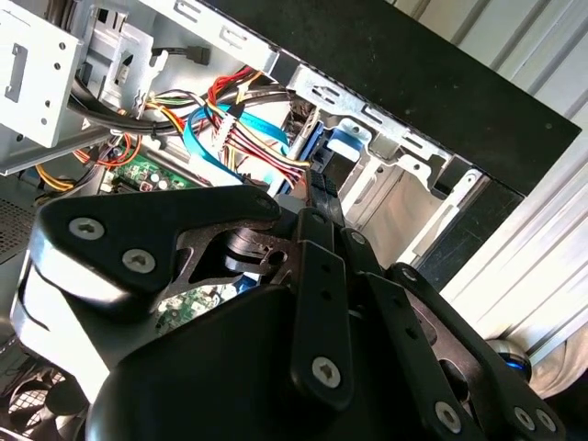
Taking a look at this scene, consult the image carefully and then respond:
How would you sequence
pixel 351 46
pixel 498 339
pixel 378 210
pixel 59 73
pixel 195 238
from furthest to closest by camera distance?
1. pixel 498 339
2. pixel 378 210
3. pixel 59 73
4. pixel 351 46
5. pixel 195 238

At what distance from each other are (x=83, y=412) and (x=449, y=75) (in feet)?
1.339

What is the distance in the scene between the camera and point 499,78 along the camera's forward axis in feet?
0.489

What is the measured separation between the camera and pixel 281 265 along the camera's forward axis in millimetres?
111

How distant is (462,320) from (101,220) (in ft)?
0.337

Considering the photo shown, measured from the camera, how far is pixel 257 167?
1.073ft

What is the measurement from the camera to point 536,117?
0.504ft

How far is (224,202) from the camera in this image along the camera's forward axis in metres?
0.103

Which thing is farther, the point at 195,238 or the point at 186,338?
the point at 195,238

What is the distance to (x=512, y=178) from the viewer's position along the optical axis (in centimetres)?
16.4

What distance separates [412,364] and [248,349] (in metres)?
0.034

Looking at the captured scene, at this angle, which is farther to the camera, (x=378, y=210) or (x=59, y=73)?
(x=378, y=210)

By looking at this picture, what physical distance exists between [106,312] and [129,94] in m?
0.257

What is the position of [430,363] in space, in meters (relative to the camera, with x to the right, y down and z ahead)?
(0.030, 0.031, 0.079)

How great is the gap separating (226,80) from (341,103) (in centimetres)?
7.3

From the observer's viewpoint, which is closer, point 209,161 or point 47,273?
point 47,273

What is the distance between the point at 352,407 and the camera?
0.068 metres

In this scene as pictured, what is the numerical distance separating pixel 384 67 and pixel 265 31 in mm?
52

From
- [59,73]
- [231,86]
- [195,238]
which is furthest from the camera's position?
[231,86]

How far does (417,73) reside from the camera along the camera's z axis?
0.151 meters

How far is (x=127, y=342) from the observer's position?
0.225 ft

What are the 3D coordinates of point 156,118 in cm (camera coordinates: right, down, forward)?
(-11.2, -8.3, 29.8)

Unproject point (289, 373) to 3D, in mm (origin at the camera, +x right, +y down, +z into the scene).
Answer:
(-1, 26, 62)
